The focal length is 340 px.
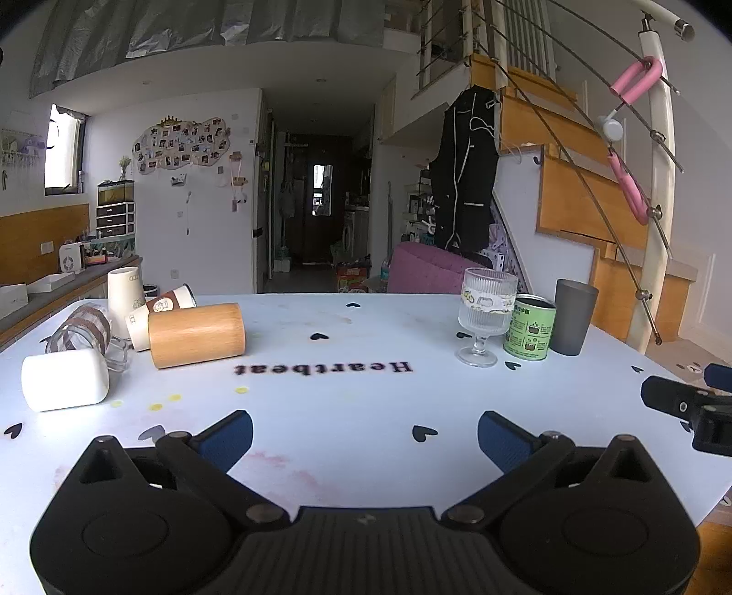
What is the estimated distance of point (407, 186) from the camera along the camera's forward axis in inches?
87.11

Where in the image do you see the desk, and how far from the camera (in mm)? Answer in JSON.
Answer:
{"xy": [347, 403], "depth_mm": 345}

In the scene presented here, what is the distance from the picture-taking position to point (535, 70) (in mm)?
1151

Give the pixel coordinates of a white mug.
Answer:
(63, 380)

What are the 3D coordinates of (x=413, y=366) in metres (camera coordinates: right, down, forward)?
(0.061, 0.041, 0.431)

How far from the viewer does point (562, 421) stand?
32.2 cm

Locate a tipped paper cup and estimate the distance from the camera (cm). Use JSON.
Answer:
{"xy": [155, 312], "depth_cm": 36.0}

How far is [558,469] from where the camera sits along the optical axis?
7.6 centimetres

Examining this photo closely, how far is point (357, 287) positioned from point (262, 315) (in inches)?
97.69

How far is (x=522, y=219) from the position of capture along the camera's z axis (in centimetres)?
88.6

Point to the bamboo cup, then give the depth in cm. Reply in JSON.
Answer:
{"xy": [197, 335], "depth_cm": 36.9}

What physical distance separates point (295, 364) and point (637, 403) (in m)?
0.462

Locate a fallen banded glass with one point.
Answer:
(84, 330)

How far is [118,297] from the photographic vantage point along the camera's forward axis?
1.367 feet

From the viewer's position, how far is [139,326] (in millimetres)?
384

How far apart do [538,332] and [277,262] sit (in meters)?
4.091

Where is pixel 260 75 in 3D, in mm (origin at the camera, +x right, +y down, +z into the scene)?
(-777, -1900, 1889)

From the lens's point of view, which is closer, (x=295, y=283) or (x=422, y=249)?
(x=422, y=249)

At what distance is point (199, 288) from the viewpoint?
2734mm

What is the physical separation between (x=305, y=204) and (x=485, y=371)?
451.1cm

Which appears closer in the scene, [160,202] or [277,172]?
[160,202]

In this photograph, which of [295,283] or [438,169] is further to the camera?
[295,283]
